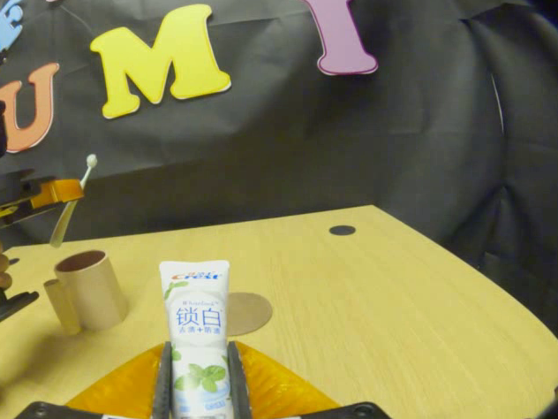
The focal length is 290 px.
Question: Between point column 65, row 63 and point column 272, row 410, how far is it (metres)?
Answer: 0.973 m

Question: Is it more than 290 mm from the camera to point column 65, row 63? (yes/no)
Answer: yes

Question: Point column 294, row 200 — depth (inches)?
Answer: 26.9 in

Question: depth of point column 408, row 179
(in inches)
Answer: 25.6 in

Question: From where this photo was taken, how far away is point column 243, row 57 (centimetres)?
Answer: 59.1 cm

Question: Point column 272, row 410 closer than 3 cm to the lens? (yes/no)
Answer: no

